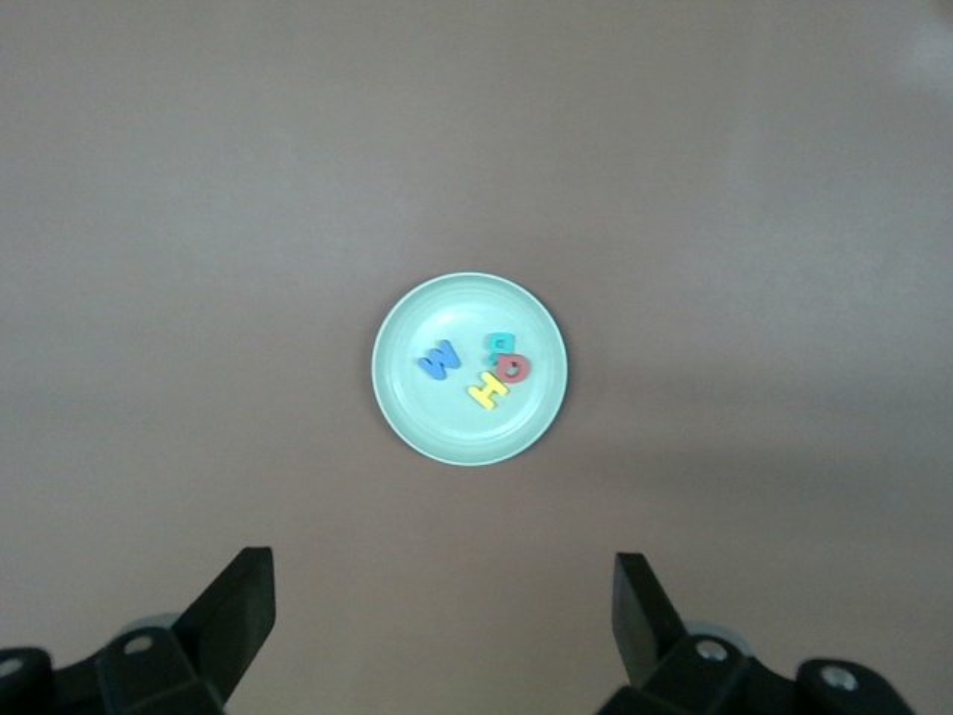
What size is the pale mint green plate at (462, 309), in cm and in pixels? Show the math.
Real size ~ 20.0 cm
Edges: (373, 369), (566, 369)
Size in the image = 566 - 373 = 193 px
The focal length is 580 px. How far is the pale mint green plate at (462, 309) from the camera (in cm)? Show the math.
Depth = focal length * real size / size in the image = 580 * 20.0 / 193 = 60.1 cm
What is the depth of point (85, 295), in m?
0.613
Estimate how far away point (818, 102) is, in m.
0.580
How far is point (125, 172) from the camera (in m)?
0.597
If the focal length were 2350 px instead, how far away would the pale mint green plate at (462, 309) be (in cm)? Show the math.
Depth = focal length * real size / size in the image = 2350 * 20.0 / 193 = 243.5 cm
